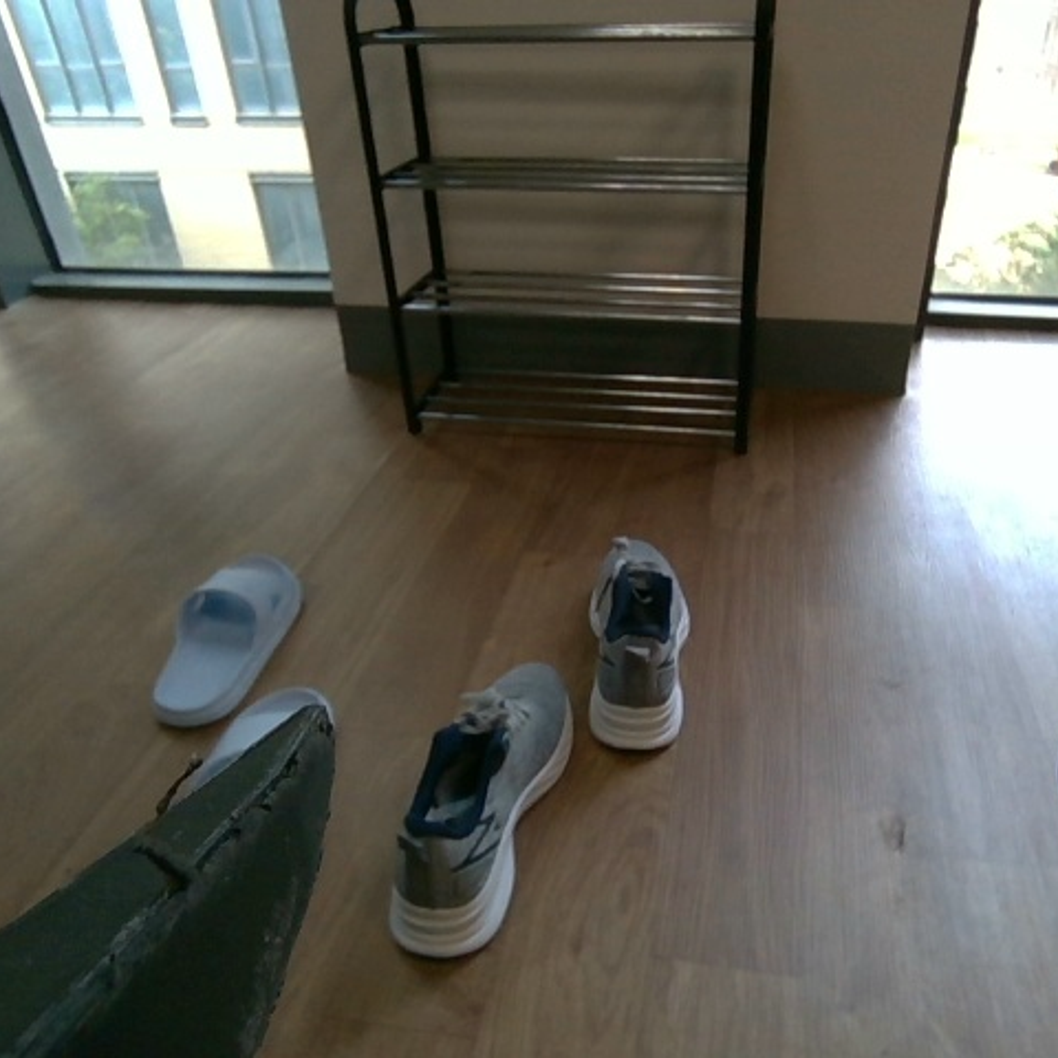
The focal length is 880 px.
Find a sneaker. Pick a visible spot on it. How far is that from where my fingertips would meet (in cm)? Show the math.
Where the fingertips would meet: pixel (694, 736), depth ≈ 10.0 cm
Sneaker: pixel (501, 754), depth ≈ 66.3 cm
Forward = object depth − fingertip depth = 66.3 − 10.0 = 56.3 cm
Right of the fingertips ≈ -10.2 cm
Down from the fingertips ≈ 14.1 cm
Distance = √(forward² + right² + down²) = √(56.3² + (-10.2)² + 14.1²) = 58.9 cm
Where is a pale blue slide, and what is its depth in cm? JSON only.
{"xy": [232, 627], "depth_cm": 91.5}
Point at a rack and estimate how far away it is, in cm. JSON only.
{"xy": [686, 406], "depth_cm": 143.9}
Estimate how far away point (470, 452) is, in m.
1.283
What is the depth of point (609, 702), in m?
0.786
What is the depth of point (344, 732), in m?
0.819
